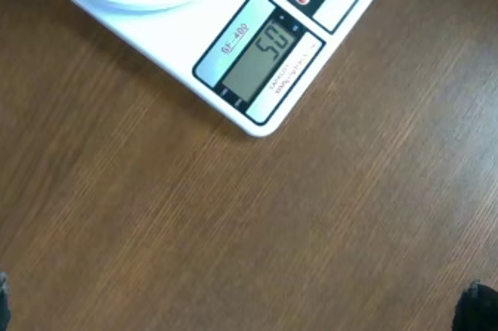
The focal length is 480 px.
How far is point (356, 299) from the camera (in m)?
0.29
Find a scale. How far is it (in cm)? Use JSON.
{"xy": [240, 16], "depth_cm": 29.6}
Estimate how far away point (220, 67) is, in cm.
29.3
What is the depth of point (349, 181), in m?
0.30
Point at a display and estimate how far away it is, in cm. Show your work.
Location: (265, 52)
Opposite edges: (234, 93), (283, 28)
Size in pixels = sqrt((283 - 234)**2 + (93 - 28)**2) = 81 px
Real size ~ 5.1 cm
Depth = focal length * real size / size in pixels = 480 * 5.1 / 81 = 30.2 cm
